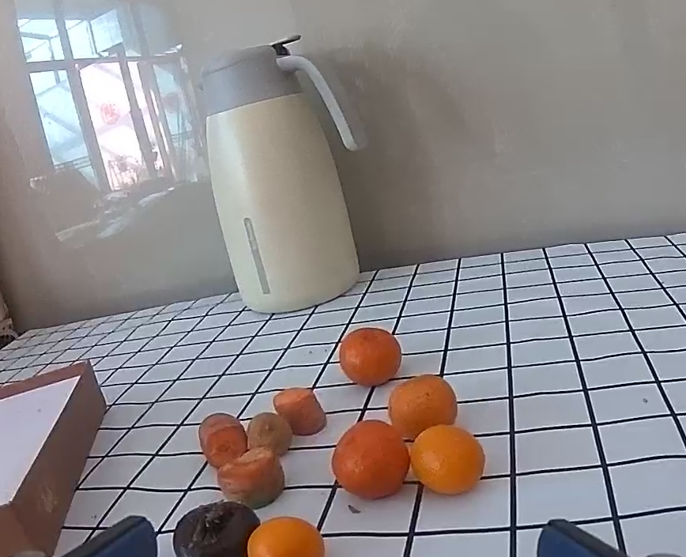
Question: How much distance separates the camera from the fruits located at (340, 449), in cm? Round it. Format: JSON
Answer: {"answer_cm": 28}

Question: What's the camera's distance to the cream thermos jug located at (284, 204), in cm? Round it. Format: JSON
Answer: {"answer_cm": 58}

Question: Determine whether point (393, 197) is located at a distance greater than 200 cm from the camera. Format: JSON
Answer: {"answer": false}

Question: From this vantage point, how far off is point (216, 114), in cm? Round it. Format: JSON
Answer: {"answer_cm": 57}

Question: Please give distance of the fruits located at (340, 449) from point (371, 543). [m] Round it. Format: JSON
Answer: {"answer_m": 0.05}

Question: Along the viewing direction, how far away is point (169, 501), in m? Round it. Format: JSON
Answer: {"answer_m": 0.32}

